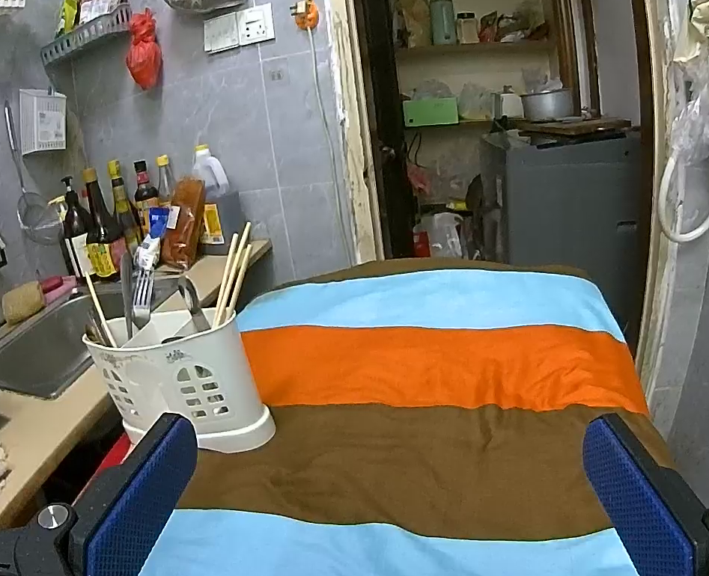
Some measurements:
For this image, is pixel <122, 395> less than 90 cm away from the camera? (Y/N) Y
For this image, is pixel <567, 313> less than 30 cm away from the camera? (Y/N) N
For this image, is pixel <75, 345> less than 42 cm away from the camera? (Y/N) N
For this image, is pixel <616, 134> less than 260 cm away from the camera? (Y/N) Y
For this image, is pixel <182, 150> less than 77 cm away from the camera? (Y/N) N
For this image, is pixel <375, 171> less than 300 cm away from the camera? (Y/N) Y
